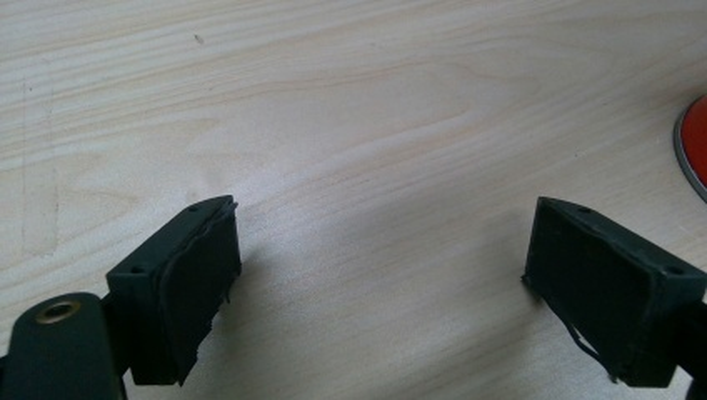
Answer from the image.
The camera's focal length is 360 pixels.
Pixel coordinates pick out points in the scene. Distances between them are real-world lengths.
**Question:** dist the point at (392, 72) to the point at (109, 62)?
**Answer:** approx 111 millimetres

**Question:** What is the Euclidean distance between the point at (386, 277) and the point at (706, 180)?
**Answer:** I'd say 104 millimetres.

**Question:** Please tell me the depth of the point at (634, 290) as seen from the camera.
**Answer:** That's 62 millimetres.

**Question:** How far does the camera sit from the point at (706, 180)?
**Answer:** Somewhere near 112 millimetres.

**Question:** how far is the point at (634, 290) from the point at (262, 190) in real life
**Answer:** Around 95 millimetres, point to point.

**Question:** Estimate the camera's range to the point at (392, 72).
**Answer:** The point at (392, 72) sits about 138 millimetres away.

